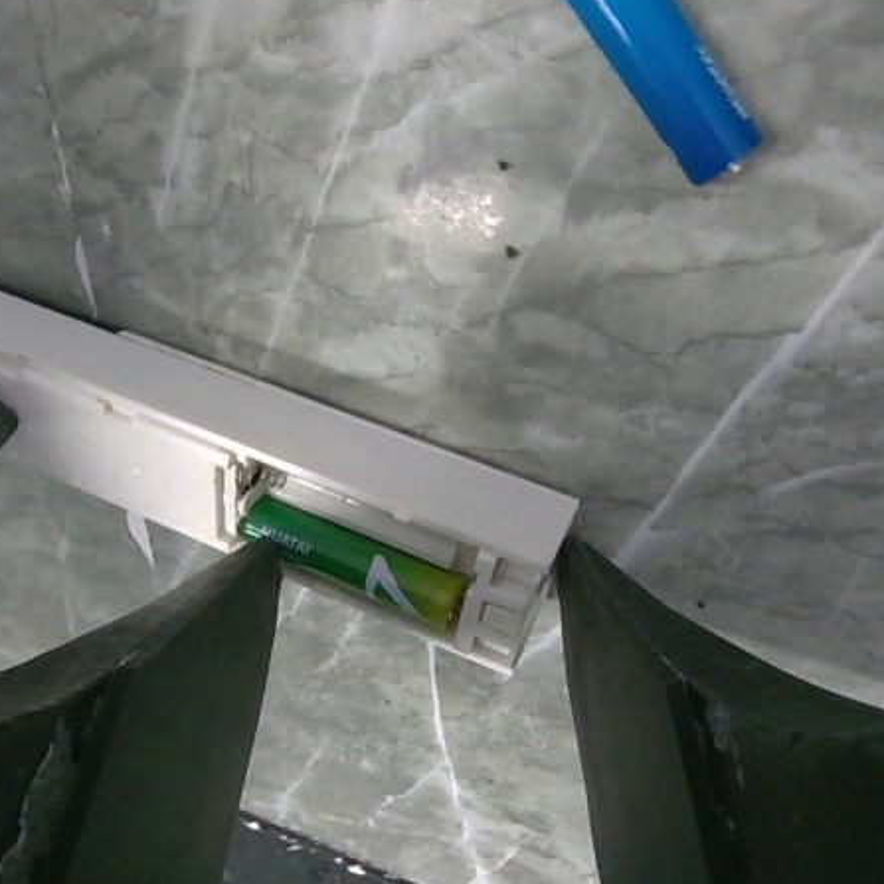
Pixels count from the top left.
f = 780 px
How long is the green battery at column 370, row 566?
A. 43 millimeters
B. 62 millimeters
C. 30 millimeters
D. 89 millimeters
A.

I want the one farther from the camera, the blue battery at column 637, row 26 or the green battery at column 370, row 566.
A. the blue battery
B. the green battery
B.

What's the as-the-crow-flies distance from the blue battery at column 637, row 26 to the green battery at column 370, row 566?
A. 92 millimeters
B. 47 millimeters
A.

